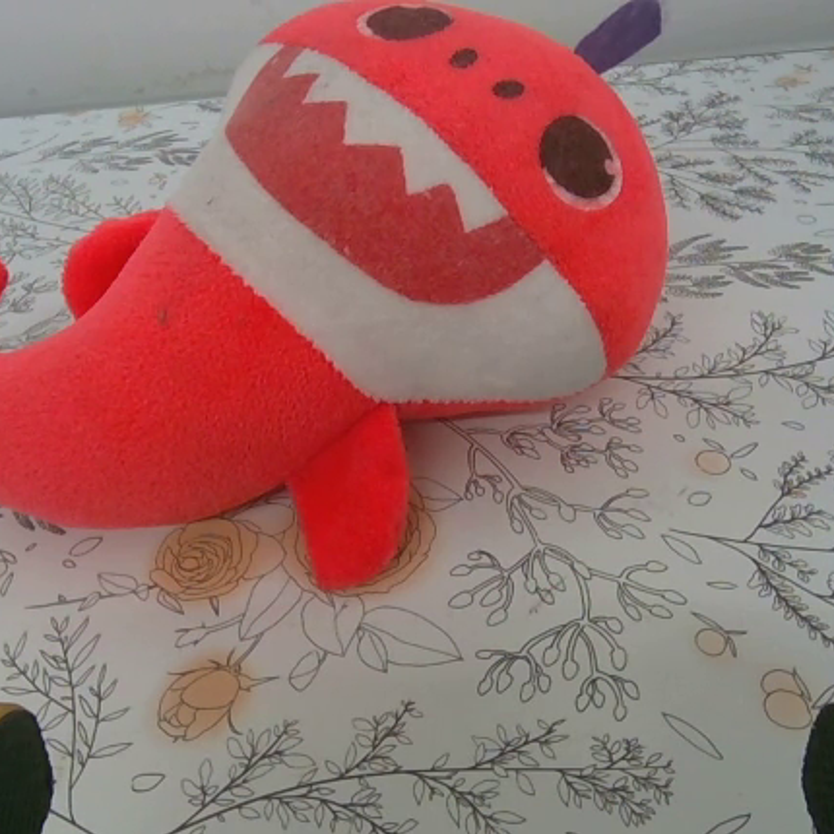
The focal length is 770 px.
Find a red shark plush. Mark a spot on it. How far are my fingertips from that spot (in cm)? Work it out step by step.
Where the fingertips would meet: at (427, 742), depth ≈ 9.4 cm
Red shark plush: at (322, 289), depth ≈ 16.4 cm
Ahead = object depth − fingertip depth = 16.4 − 9.4 = 7.0 cm
Right of the fingertips ≈ -2.2 cm
Down from the fingertips ≈ -7.2 cm
Straight-line distance = √(ahead² + right² + down²) = √(7.0² + (-2.2)² + (-7.2)²) = 10.3 cm
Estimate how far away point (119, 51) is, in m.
0.426
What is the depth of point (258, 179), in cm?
16.7
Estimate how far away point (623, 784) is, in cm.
15.5
